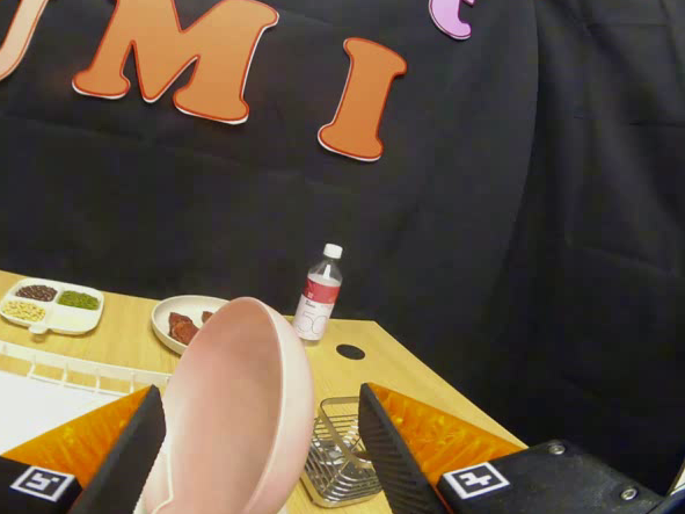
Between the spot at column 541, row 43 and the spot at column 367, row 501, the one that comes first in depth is the spot at column 367, row 501.
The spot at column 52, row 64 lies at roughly 47 cm from the camera.
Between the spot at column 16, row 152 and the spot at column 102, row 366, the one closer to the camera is the spot at column 102, row 366.
